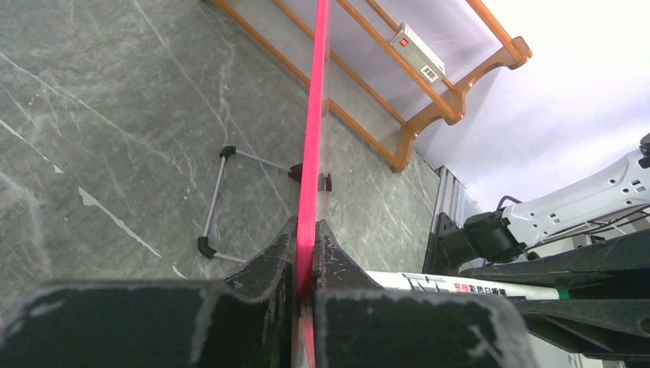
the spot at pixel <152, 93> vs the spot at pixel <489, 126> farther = The spot at pixel <489, 126>
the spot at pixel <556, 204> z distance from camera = 494 millimeters
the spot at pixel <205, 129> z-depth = 435 millimeters
